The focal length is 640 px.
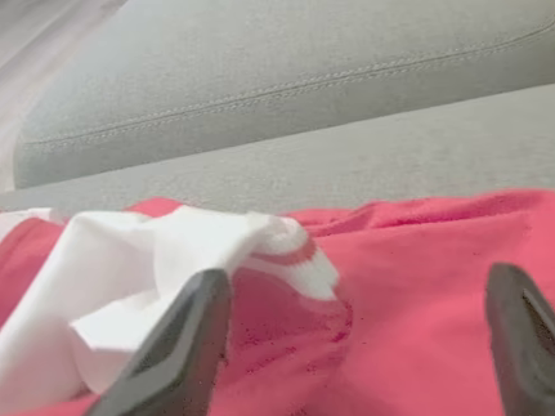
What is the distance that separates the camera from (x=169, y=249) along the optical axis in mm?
165

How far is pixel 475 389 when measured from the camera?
0.17m

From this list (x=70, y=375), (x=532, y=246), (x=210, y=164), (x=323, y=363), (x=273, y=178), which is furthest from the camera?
(x=210, y=164)

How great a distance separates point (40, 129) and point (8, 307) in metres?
0.44

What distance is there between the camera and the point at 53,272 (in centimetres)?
18.9

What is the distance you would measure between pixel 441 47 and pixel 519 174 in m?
0.27

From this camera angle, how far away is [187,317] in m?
0.10

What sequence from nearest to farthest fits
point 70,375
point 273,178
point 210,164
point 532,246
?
point 70,375 → point 532,246 → point 273,178 → point 210,164

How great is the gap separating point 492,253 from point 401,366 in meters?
0.05

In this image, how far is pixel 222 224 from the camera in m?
0.16

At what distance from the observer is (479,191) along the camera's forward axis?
0.855 ft

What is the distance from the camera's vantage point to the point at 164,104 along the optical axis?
57.7 cm

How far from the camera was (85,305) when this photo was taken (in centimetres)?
18.5

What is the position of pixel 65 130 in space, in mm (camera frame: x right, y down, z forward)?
(-191, -69, 605)

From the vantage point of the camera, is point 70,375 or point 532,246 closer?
point 70,375

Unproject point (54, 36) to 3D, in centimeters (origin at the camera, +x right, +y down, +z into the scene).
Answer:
(-78.3, -60.5, 237.4)

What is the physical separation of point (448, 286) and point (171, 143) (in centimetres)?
40.3

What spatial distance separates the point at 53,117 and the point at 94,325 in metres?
0.49

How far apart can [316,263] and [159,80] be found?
0.47m

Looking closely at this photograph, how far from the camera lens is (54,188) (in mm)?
421

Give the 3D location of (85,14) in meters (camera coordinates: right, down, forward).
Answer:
(-0.724, -0.734, 2.545)

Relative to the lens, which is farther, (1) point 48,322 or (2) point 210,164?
(2) point 210,164
